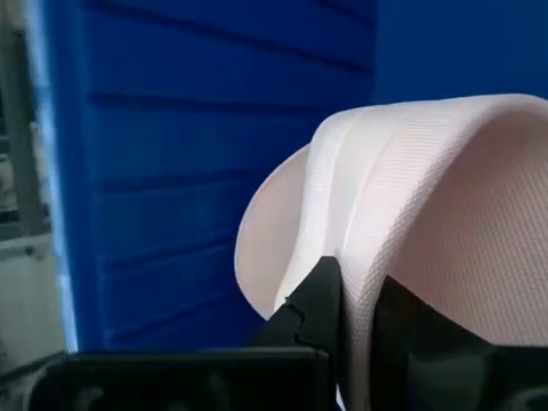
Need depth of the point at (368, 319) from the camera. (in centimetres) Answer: 7.6
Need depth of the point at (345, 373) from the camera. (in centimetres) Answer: 8.0
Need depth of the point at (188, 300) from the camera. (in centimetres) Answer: 17.6
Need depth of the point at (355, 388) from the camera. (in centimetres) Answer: 7.9
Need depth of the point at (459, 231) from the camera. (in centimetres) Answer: 12.8
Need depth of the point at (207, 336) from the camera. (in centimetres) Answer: 18.5
